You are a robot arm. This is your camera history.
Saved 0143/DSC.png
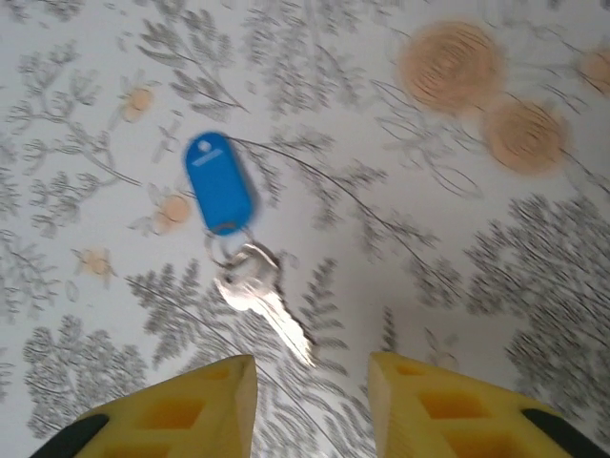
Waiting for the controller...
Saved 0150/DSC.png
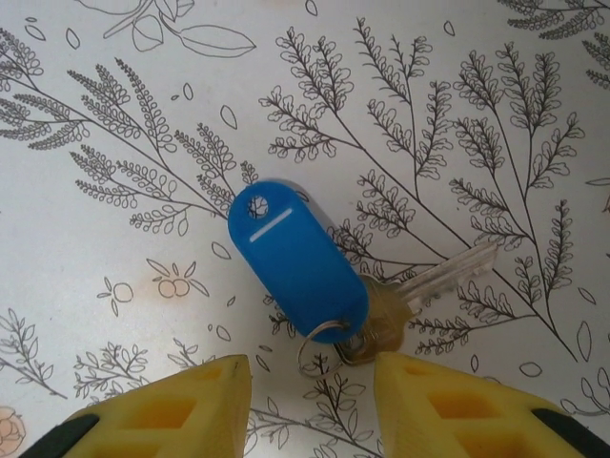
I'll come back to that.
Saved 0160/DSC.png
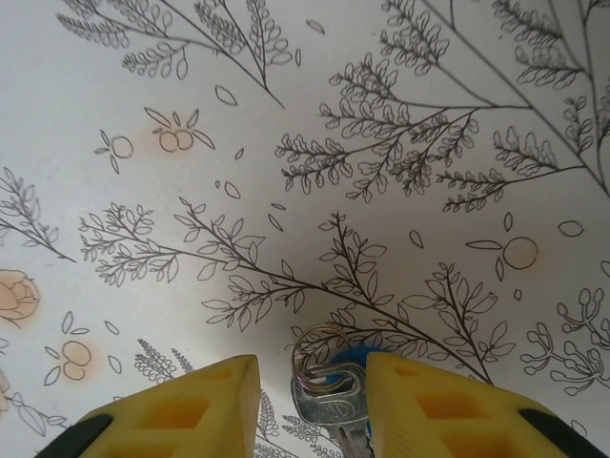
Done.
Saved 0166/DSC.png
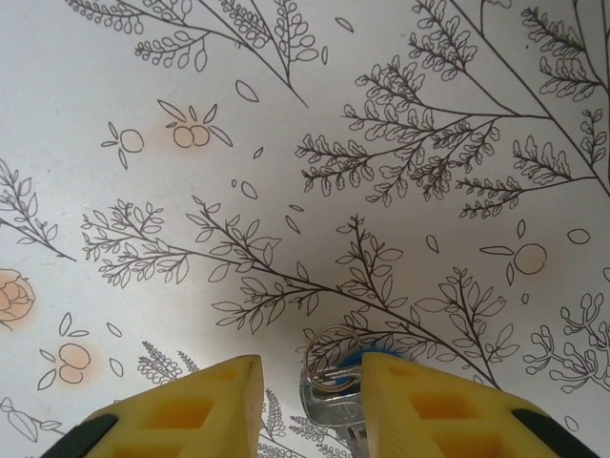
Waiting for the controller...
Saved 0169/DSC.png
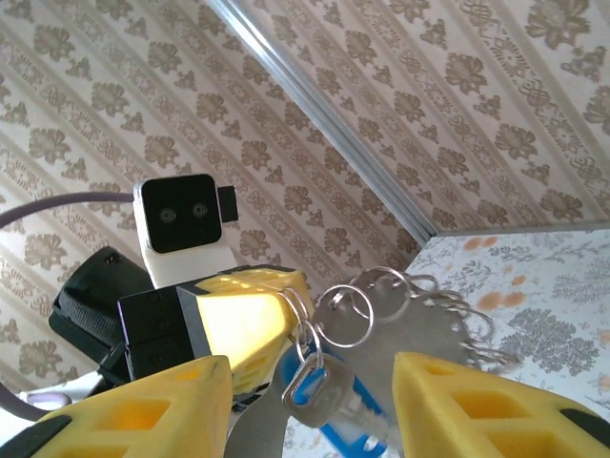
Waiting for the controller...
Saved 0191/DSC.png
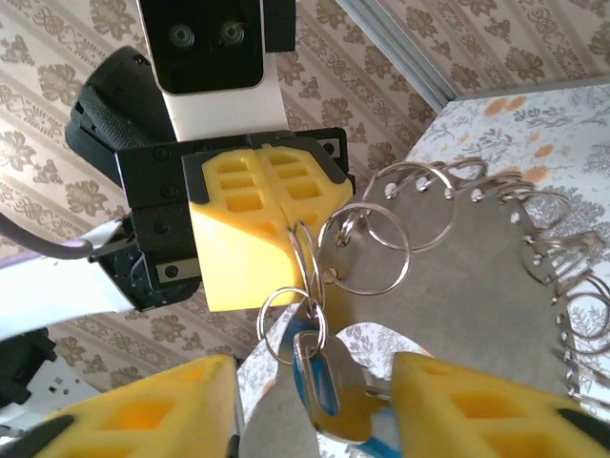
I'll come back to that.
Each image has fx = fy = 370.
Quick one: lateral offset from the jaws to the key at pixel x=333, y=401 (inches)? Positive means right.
0.2
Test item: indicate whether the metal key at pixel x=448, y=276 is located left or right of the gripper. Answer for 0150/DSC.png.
right
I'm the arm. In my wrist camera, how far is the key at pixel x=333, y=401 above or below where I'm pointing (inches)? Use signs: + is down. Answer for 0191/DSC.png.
0.1
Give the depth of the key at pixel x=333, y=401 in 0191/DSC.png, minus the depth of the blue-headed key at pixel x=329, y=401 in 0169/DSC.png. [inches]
-1.6
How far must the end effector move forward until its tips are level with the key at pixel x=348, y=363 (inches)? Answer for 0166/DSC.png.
0.5
